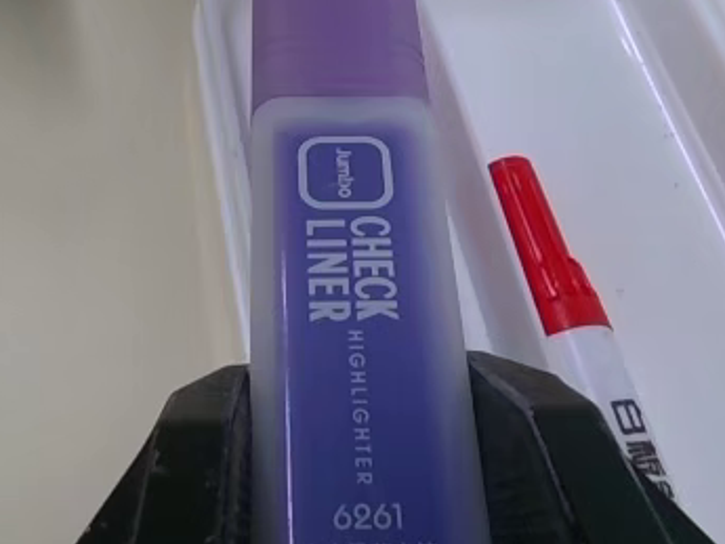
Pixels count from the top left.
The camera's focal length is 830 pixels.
Operator: What depth would a depth sensor at the camera report for point (717,433)?
Robot: 14.4 centimeters
Operator: What is the depth separation between point (326,139) and point (22,385), the farther of the two?
Robot: 2.4 centimeters
Operator: Estimate the true distance between point (125,64) and point (209,446).
Robot: 10.5 centimeters
Operator: What's the range from the camera to point (209,446)?
Robot: 7.4 centimeters
